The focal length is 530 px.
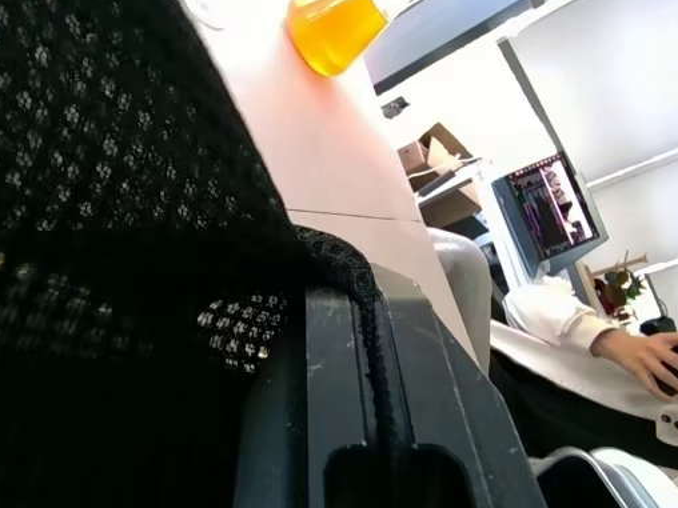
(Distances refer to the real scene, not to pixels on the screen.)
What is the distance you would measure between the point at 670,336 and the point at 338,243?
99.8 cm

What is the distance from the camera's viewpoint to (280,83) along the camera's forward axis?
1.694 feet

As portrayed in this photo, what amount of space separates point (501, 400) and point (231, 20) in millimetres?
485

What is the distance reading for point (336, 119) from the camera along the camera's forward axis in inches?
23.88

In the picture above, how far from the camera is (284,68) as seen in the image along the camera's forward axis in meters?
0.54

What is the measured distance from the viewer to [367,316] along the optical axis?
0.07 m

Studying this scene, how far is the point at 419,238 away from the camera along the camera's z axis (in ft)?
2.31

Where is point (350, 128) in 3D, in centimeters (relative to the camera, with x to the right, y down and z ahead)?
(1.3, -14.9, 62.9)

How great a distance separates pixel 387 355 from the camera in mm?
66

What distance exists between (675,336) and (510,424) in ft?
3.29

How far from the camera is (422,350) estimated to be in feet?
0.22

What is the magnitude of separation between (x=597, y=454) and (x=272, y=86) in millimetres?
454

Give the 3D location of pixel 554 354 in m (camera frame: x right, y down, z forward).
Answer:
(0.405, 0.189, 1.020)

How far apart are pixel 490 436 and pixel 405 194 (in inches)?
26.12

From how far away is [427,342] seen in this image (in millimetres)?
68

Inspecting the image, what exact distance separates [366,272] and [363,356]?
0.048 feet

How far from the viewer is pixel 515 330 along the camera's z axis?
3.488 feet

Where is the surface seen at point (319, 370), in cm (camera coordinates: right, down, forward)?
(-0.2, 1.4, 6.2)
